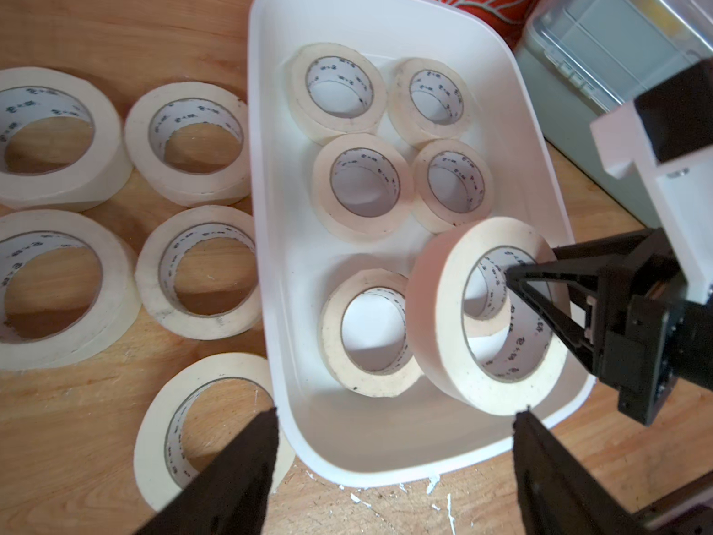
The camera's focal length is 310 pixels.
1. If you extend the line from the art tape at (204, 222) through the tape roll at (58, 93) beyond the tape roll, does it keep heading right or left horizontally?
left
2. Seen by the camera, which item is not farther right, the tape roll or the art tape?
the tape roll
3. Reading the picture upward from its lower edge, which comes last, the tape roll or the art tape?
the tape roll
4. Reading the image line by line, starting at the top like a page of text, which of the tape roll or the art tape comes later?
the art tape
